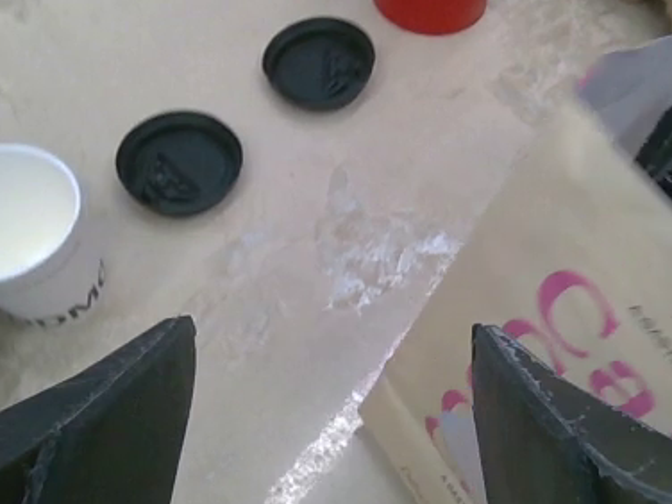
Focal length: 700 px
Quick sanity check: the paper bag @ column 644, row 326 more than 80 millimetres out from the camera? Reply YES or NO.
Answer:
YES
Answer this for the image: the point at column 115, row 406 closer to the camera than the point at column 90, row 18? Reply YES or NO.
Answer:
YES
For my depth test, please say which of the point at column 658, row 297 and the point at column 295, row 251 is the farther object.
Answer:
the point at column 295, row 251
Camera-to-point at column 408, row 281 range? No need to be exact. Don't use digits.
Answer:
four hundred ninety-six millimetres
please estimate depth for the point at column 299, row 27
No need to be exact. Don't use digits.
Answer:
five hundred eighty millimetres
